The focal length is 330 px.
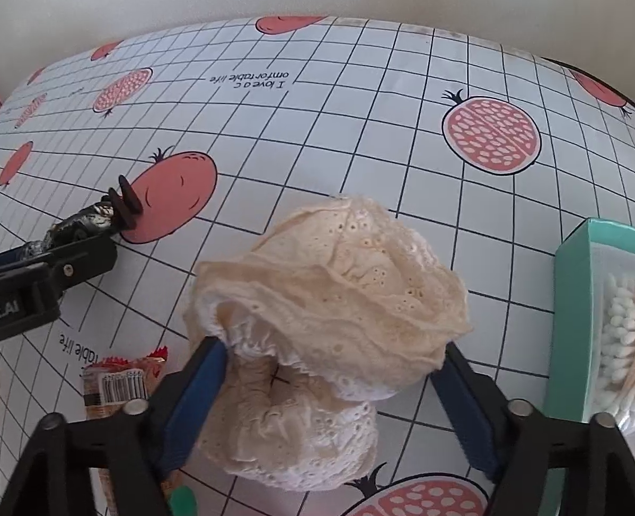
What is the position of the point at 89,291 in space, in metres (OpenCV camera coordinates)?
(-0.134, 0.020, 0.157)

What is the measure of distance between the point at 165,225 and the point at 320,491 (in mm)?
152

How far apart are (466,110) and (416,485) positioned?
201mm

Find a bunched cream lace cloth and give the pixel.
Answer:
(334,303)

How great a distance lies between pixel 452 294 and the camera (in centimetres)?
10.0

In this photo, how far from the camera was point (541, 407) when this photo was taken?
0.336ft

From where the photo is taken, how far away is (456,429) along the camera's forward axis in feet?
0.266

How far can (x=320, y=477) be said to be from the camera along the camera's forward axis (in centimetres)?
8.9

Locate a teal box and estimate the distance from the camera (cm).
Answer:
(578,281), 10.0 cm

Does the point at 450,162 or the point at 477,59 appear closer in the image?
the point at 450,162

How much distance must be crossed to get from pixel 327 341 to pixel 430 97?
169 millimetres

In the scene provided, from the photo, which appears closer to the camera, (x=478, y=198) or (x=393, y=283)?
(x=393, y=283)

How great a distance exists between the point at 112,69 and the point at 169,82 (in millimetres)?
145

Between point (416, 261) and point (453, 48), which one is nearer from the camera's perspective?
point (416, 261)

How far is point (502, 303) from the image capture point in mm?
125

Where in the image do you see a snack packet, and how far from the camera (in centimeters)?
(117, 382), 10.6 centimeters

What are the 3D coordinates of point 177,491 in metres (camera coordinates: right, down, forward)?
(-0.060, 0.100, 0.104)

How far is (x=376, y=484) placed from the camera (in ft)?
0.337

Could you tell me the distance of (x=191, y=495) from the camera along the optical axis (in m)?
0.107

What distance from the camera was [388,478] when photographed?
0.338 feet
